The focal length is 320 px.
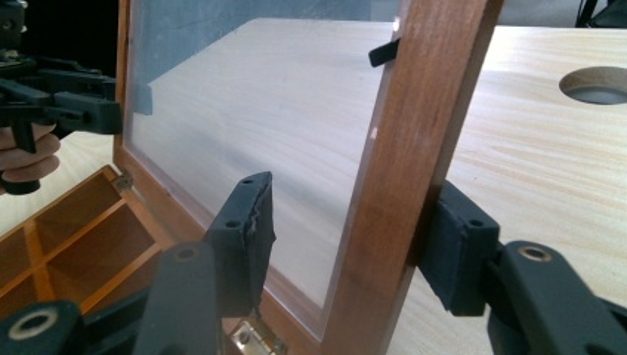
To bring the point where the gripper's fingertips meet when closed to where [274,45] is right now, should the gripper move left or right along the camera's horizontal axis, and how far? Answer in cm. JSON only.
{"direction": "left", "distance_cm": 2.3}

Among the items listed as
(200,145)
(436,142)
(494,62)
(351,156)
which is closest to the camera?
(436,142)

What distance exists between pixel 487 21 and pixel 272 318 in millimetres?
111

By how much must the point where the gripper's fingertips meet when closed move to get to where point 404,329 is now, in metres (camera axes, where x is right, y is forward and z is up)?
(0.037, 0.046, -0.067)

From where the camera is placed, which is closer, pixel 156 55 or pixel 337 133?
pixel 337 133

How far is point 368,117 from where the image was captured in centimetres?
8.9

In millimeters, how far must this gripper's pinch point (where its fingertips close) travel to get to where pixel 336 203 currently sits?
15

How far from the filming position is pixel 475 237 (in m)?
0.069

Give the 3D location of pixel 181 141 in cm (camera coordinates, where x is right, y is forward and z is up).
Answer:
(-7.7, 18.8, 2.2)

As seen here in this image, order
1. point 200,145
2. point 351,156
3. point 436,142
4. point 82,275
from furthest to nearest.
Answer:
point 82,275
point 200,145
point 351,156
point 436,142

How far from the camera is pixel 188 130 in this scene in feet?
0.597

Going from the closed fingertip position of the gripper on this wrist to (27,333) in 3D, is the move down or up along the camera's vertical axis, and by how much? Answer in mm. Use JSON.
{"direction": "down", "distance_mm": 17}

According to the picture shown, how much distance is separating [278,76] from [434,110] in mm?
67

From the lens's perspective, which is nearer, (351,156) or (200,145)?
(351,156)

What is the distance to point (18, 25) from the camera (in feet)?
0.805

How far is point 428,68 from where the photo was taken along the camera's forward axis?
0.073 metres

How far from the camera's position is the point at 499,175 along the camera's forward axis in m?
0.205

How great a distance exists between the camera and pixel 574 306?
0.172 feet

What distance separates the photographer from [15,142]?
0.232m

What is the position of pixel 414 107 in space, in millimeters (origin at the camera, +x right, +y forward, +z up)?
(24, 75, 17)

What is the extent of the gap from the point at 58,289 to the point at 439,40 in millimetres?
228

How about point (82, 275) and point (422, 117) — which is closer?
point (422, 117)

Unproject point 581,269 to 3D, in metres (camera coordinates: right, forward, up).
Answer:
(0.130, 0.153, -0.044)

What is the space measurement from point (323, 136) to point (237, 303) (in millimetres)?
54

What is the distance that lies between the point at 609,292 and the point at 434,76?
0.489 feet

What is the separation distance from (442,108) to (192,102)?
0.145 meters

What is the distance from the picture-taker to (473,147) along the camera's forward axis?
0.227 meters
